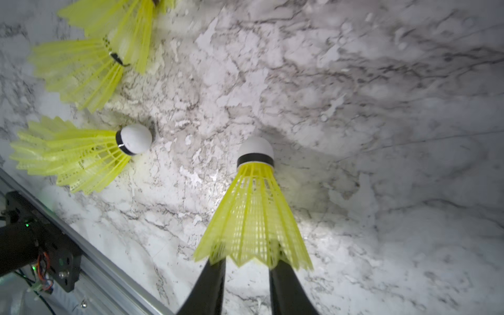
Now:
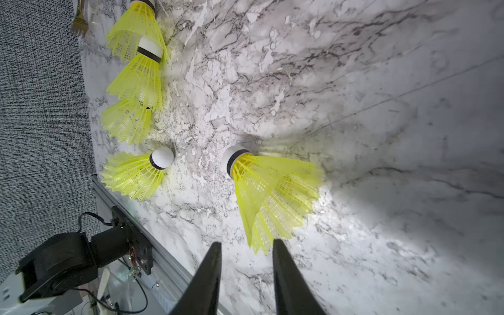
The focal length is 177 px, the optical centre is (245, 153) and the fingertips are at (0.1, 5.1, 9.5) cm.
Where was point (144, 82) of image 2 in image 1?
[131, 25]
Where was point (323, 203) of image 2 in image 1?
[363, 226]
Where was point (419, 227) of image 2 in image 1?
[461, 260]
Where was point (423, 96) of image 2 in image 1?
[497, 140]
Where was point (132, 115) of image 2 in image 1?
[94, 68]
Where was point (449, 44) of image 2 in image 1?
out of view
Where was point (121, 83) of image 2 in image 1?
[92, 13]
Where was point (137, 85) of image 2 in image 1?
[119, 26]
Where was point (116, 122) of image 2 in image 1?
[65, 71]
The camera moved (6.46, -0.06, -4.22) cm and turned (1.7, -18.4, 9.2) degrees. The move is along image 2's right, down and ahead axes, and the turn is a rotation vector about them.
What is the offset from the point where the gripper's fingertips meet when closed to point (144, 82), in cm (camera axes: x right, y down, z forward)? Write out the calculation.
Match in image 1: (131, 25)
Lens distortion: small
Without the rotation = (131, 25) rotated by (-1.7, 18.4, -9.2) degrees = (186, 63)
Parallax in x = 186 − 144 = 42 px
Pixels from centre = 186 − 245 = -59 px
Depth = (focal length × move right − pixels from centre × move ahead) / parallax = (177 × 6.46 − (-59) × (-4.22)) / 42 = (1143.42 − 248.98) / 42 = 894.44 / 42 = 21.3 cm
Right of the camera ≈ -12.2 cm
Down from the camera ≈ -7.9 cm
Offset = (right, down, depth) − fingertips = (-12.2, -7.9, 21.3) − (0.1, 5.1, 9.5) = (-12.3, -13.0, 11.8) cm
Between the fingers? no
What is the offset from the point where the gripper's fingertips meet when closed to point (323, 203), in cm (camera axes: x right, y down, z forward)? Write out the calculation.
Match in image 1: (363, 226)
Lens distortion: small
Without the rotation = (363, 226) rotated by (-1.7, 18.4, -9.2) degrees = (492, 228)
Parallax in x = 492 − 323 = 169 px
Pixels from centre = 492 − 245 = 247 px
Depth = (focal length × move right − pixels from centre × move ahead) / parallax = (177 × 6.46 − 247 × (-4.22)) / 169 = (1143.42 − (-1042.34)) / 169 = 2185.76 / 169 = 12.9 cm
Right of the camera ≈ 5.7 cm
Down from the camera ≈ 3.4 cm
Offset = (right, down, depth) − fingertips = (5.7, 3.4, 12.9) − (0.1, 5.1, 9.5) = (5.6, -1.7, 3.4) cm
Between the fingers? no
